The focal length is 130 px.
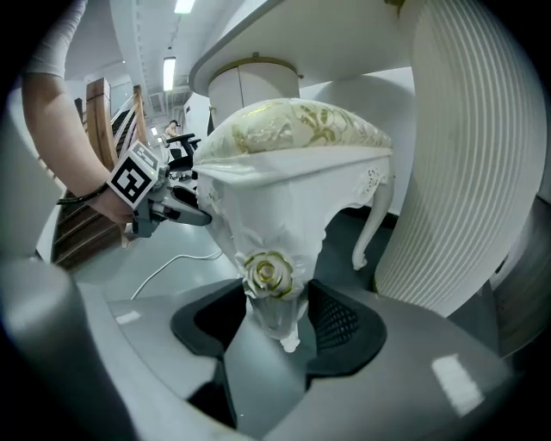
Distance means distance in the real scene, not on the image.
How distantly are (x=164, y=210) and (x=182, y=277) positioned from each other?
1.493 ft

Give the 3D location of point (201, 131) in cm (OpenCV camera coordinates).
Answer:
(-179.5, -201.2, 245.1)

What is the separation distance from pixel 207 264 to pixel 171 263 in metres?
0.233

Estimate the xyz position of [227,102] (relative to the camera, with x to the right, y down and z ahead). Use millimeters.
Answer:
(-177, -406, 355)

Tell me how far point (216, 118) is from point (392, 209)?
0.909m

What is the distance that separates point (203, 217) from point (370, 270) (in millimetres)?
570

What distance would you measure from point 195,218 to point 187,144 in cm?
108.8

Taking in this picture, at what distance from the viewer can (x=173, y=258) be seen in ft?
1.838

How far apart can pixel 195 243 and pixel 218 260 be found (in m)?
0.246

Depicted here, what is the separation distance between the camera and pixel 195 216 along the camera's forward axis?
0.222 m

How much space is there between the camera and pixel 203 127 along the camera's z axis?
2275 millimetres

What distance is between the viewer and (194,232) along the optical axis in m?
0.767

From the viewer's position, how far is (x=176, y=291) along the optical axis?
407 mm

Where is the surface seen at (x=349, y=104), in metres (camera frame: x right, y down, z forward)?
(0.357, -0.562, 0.476)

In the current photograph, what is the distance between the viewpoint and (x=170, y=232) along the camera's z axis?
2.676 feet

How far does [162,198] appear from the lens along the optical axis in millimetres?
178

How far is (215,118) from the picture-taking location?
0.410 m

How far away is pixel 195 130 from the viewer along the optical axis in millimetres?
2676
